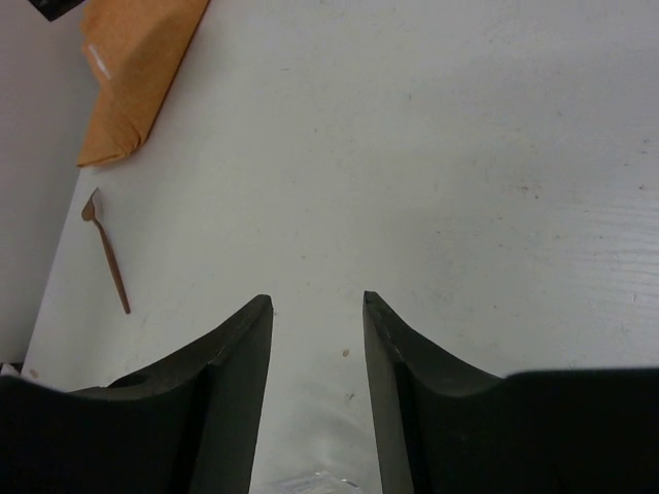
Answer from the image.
Measured from the camera, the spot at pixel (501, 22) is 235 millimetres away.
A straight line from the spot at pixel (238, 146) to the spot at pixel (501, 22) would be 228 millimetres long.
The depth at the mat at (134, 62) is 471 millimetres.
The depth of the spot at pixel (539, 87) exceeds that of the spot at pixel (155, 374) by 136 millimetres.
Out of the spot at pixel (238, 146) and the spot at pixel (61, 196), the one further from the camera is the spot at pixel (61, 196).
Of the spot at pixel (147, 256) and the spot at pixel (230, 432), the lower depth value goes to the spot at pixel (230, 432).
As the crow flies, the spot at pixel (230, 432) to the mat at (134, 62) is 508 millimetres.
